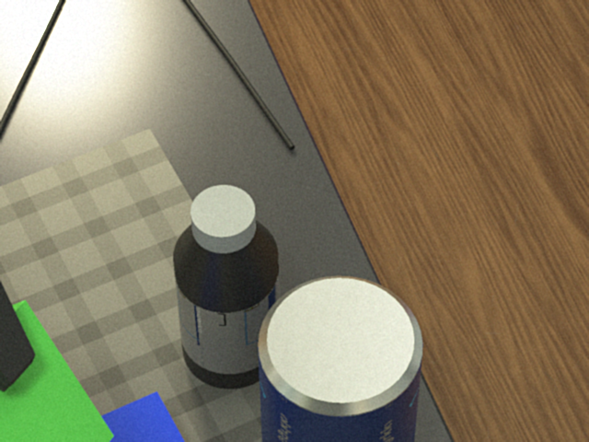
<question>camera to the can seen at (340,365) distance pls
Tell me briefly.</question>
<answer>Around 82.5 centimeters.</answer>
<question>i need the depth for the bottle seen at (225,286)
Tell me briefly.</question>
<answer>Looks like 87.7 centimeters.</answer>
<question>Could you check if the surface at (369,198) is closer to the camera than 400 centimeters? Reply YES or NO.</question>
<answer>YES.</answer>
